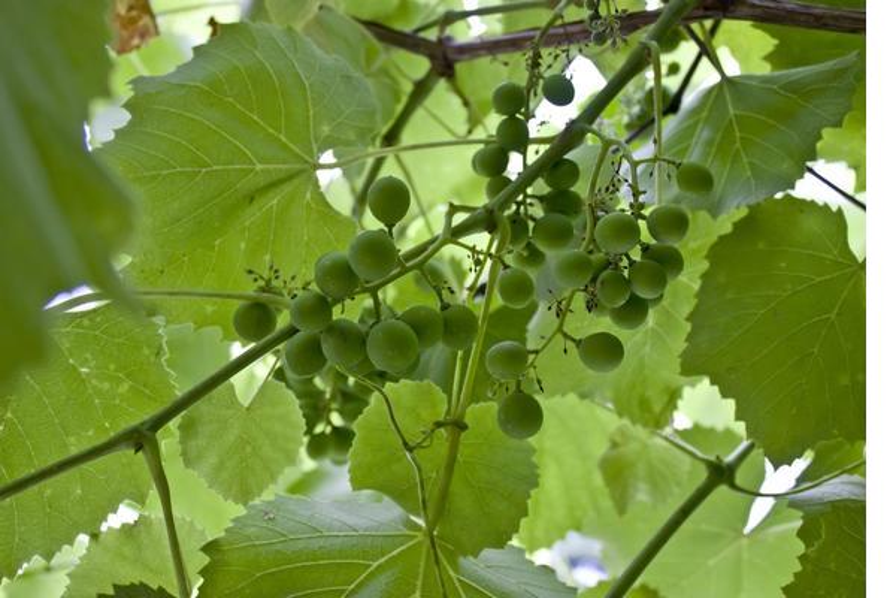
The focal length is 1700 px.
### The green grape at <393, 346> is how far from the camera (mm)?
447

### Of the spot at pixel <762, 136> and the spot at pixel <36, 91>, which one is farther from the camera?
spot at pixel <762, 136>

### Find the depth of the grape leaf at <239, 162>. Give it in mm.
531

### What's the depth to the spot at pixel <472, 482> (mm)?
495

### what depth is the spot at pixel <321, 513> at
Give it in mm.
507

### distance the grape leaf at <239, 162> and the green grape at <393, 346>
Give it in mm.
113

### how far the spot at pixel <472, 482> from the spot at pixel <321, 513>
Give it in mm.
47

